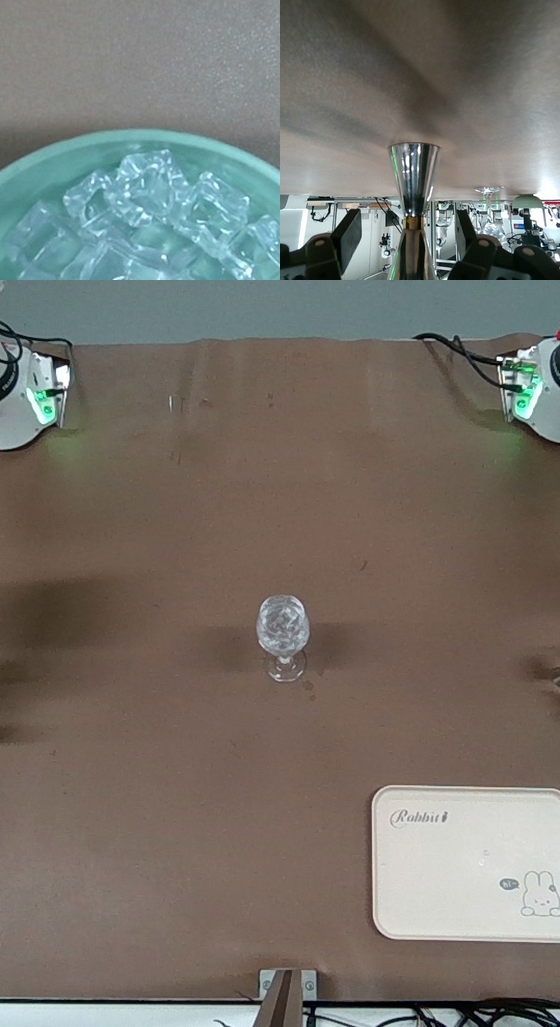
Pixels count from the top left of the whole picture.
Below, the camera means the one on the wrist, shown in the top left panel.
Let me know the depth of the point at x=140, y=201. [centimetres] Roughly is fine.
16 cm.
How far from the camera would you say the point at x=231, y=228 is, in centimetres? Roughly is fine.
The camera is 16 cm from the point at x=231, y=228.
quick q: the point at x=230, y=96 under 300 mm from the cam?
yes
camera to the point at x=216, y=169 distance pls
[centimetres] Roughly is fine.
That's 16 cm.
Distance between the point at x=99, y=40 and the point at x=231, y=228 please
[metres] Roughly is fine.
About 0.08 m, straight-line.
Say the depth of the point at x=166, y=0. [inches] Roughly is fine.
Approximately 7 in.
